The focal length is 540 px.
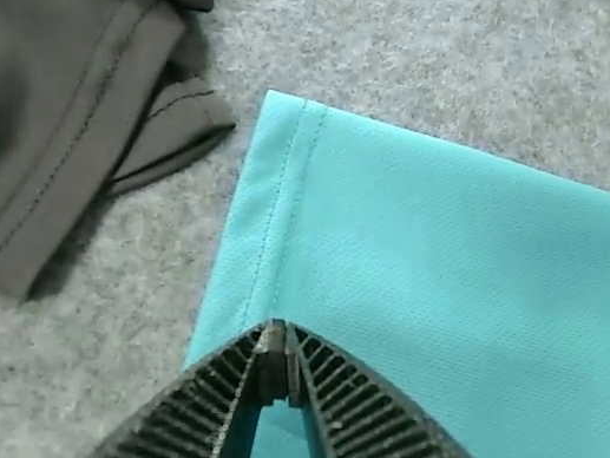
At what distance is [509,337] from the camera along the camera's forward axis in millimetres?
155

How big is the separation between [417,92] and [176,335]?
10.6 cm

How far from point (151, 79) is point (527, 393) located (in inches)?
5.43

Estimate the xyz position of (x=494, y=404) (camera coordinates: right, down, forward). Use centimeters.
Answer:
(5.4, 5.0, 15.1)

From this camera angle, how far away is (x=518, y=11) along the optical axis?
0.19 metres

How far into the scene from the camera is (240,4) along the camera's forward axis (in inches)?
6.89

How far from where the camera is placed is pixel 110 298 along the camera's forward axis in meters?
0.15

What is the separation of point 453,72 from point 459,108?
0.041ft

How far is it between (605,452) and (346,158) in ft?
0.37

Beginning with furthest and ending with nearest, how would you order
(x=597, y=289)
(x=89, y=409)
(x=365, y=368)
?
(x=597, y=289) > (x=89, y=409) > (x=365, y=368)

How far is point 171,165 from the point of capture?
0.16 metres

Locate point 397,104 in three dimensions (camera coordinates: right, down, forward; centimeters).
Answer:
(2.9, -4.0, 17.3)

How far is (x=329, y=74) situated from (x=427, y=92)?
32mm

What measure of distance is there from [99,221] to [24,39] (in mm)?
51

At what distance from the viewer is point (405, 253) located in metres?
0.16

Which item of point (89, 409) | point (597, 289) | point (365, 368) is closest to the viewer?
point (365, 368)

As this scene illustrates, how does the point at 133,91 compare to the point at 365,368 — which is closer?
the point at 365,368

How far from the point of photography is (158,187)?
15.7 centimetres

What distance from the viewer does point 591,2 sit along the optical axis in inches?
7.60

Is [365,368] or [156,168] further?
[156,168]

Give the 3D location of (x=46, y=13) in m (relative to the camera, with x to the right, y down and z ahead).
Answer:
(-0.068, -0.057, 0.145)

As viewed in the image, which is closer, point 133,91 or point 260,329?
point 260,329

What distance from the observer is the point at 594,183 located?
175 millimetres
